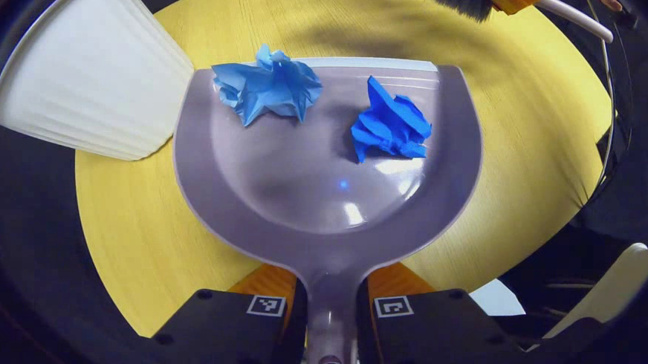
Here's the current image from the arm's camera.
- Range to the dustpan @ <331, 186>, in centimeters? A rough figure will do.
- 15 cm
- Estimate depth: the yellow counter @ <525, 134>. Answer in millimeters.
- 172 mm
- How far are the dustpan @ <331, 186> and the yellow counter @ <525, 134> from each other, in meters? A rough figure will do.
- 0.21 m
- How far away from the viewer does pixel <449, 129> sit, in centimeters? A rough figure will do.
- 14 cm
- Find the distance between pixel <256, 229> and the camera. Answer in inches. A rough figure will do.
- 5 in
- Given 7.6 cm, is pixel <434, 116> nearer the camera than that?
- no
